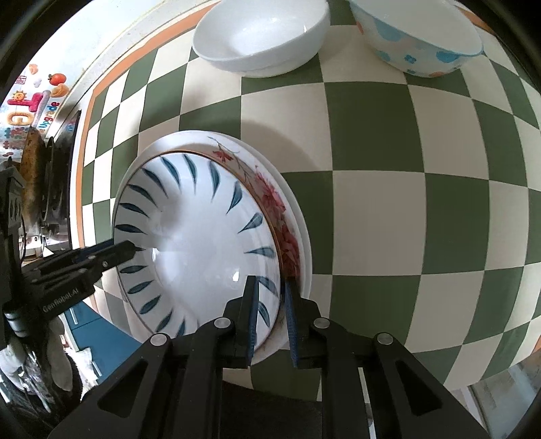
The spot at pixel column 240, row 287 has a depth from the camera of 15.1cm.
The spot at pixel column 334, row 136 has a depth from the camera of 13.9cm.
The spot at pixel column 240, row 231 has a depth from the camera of 14.0cm.
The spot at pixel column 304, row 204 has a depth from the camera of 15.2cm.
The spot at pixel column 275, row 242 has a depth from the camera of 11.3cm.
